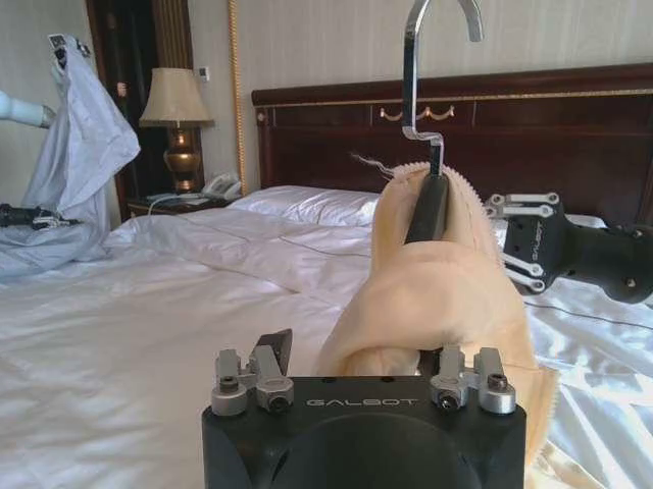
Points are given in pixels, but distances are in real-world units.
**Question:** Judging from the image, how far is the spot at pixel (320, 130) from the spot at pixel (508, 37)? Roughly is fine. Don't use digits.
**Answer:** three feet

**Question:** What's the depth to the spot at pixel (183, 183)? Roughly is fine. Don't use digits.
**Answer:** eight feet

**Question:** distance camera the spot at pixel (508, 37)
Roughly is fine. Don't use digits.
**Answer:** five feet

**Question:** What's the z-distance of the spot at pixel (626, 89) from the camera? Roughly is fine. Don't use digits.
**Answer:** four feet

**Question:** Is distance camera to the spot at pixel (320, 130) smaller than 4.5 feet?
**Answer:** no

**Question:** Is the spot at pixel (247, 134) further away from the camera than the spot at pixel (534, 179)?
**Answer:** yes

